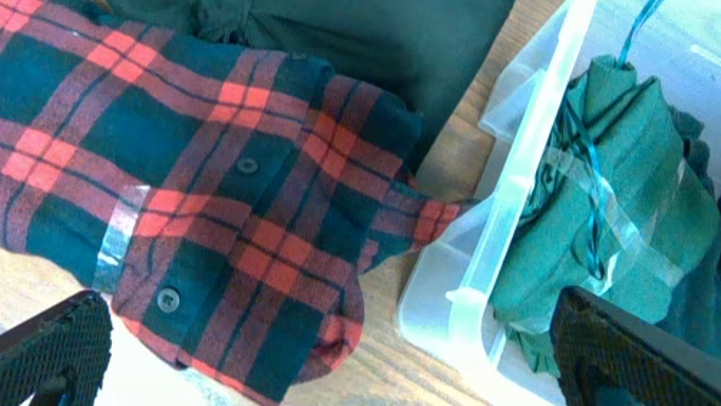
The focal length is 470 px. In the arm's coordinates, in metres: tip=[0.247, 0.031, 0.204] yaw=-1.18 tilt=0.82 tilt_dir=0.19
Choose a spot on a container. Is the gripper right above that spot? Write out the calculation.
Container: at (705, 45)
Where the gripper would land: (258, 314)
Error right in the image ≈ 0.282 m
Error up in the image ≈ 0.167 m
Image right, in the arm's axes = (cos(yaw), sin(yaw)) = (cos(-1.18), sin(-1.18)) = (0.381, -0.925)
Image up, in the arm's axes = (-sin(yaw), cos(yaw)) = (0.925, 0.381)
Move = error right × image right + error up × image up = 0.282 × (0.381, -0.925) + 0.167 × (0.925, 0.381) = (0.262, -0.197) m
Goal = tip + move = (0.247, 0.031) + (0.262, -0.197) = (0.509, -0.166) m
Distance to move = √(0.262² + (-0.197)²) = 0.328 m
Lined up (within 0.02 m)? 0.328 ≥ 0.02, so no
